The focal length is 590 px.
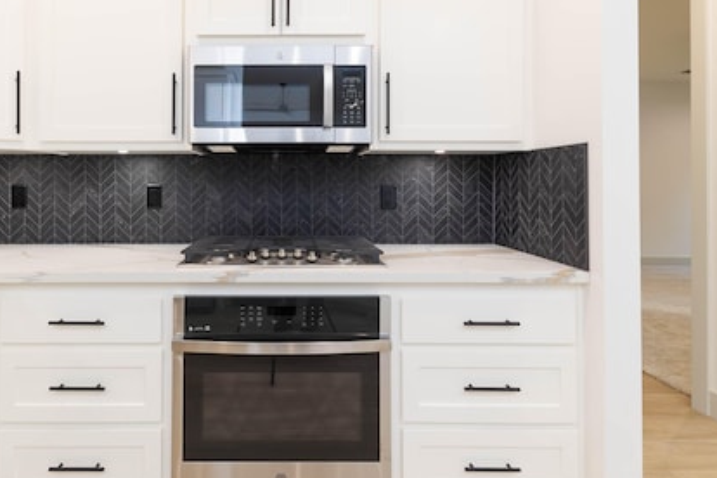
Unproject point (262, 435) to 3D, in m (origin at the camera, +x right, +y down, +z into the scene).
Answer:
(-0.33, 0.66, 2.00)

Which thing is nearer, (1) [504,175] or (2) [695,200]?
(1) [504,175]

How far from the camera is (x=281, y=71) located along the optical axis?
2159 millimetres

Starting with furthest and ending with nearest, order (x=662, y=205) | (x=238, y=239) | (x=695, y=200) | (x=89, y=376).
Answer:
(x=662, y=205) → (x=695, y=200) → (x=238, y=239) → (x=89, y=376)

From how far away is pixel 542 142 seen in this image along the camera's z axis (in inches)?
91.8

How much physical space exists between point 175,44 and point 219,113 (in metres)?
0.36

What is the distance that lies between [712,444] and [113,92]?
10.0ft

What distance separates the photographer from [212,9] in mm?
2169

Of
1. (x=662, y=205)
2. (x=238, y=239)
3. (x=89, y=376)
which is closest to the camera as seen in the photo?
(x=89, y=376)

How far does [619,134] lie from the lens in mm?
1892

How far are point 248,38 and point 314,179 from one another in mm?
731

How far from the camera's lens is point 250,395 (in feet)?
6.51

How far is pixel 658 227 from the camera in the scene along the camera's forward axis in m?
8.72

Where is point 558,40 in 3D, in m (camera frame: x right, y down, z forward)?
(0.71, -0.72, 2.16)

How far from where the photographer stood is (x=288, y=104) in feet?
7.11

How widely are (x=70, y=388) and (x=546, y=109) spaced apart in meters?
1.98

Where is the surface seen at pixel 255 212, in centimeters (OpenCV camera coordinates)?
(-48, -12, 266)

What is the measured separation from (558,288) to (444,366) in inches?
18.2

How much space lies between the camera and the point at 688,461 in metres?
2.73

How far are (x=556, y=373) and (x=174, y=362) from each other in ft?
4.21

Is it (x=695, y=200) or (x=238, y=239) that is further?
(x=695, y=200)

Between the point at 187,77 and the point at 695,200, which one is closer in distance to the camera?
the point at 187,77

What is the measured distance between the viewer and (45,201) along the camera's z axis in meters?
2.55
